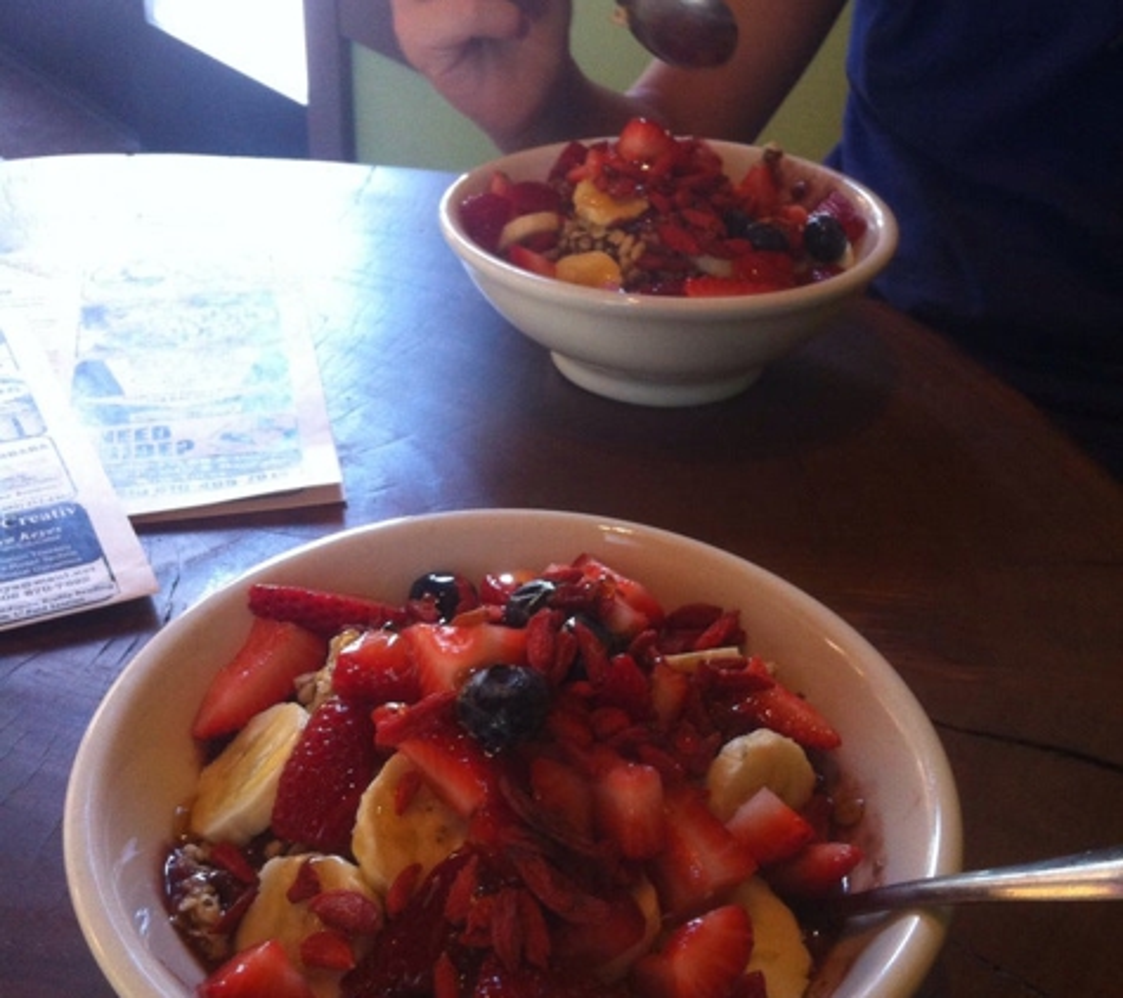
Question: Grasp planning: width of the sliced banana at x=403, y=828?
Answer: 2.7 centimeters

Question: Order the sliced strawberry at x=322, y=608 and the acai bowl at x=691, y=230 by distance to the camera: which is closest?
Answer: The sliced strawberry

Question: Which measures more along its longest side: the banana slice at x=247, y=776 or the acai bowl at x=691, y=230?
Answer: The acai bowl

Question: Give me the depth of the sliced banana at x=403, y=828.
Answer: 36.8 centimeters

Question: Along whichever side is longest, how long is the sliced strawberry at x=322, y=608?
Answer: 3.6 centimeters

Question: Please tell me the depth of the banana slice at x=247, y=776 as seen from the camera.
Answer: 38.2 centimeters

